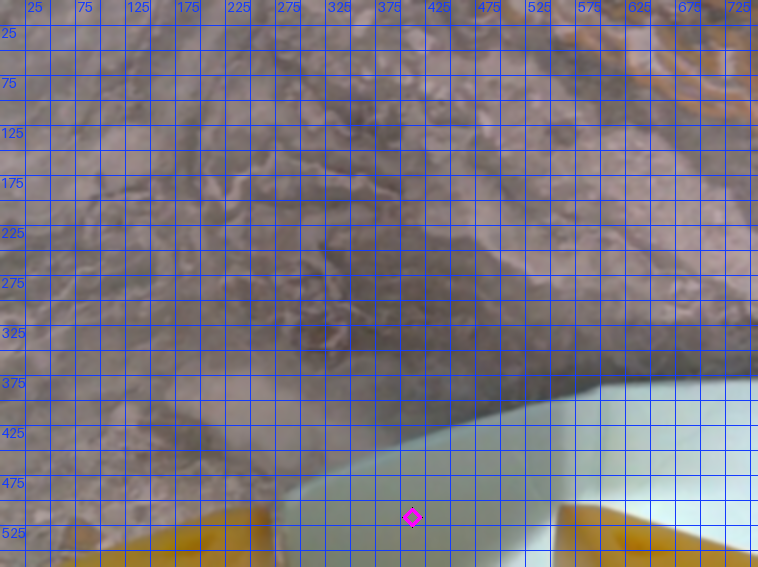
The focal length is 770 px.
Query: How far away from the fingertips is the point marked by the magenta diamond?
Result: 6 millimetres
